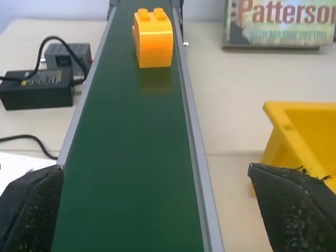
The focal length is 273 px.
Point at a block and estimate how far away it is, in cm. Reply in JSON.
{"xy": [154, 38], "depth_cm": 25.1}
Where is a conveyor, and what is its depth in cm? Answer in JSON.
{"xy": [135, 189], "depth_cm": 15.7}
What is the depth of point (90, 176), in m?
0.17
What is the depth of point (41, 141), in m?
0.31
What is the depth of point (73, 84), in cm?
36.1
